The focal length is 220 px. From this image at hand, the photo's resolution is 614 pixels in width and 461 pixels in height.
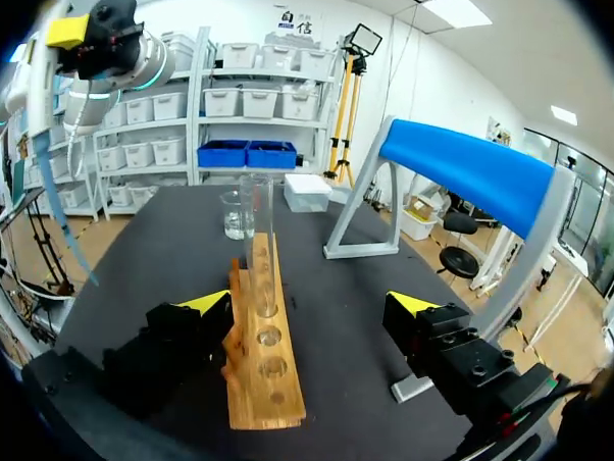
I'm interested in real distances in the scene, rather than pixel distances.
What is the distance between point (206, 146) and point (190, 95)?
54.0 cm

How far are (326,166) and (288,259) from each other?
1.619m

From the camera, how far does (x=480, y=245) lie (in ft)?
6.814

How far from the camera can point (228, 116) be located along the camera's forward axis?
147.3 cm

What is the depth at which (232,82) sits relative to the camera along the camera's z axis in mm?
1638

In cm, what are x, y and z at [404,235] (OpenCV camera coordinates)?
(103.0, 5.7, 211.9)

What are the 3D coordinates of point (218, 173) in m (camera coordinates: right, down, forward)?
(-0.909, -0.572, 2.026)

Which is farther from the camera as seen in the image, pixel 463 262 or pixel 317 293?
pixel 463 262

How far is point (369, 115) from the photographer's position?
2.192m

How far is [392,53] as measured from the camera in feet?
5.885

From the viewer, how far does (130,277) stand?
275 mm

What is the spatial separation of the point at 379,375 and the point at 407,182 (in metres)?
2.958

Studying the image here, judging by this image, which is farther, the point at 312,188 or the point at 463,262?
the point at 463,262

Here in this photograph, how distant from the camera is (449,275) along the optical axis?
5.087 feet

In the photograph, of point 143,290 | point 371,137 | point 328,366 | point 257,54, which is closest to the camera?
point 328,366

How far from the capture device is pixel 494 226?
8.656 feet

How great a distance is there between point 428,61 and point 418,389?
11.063ft
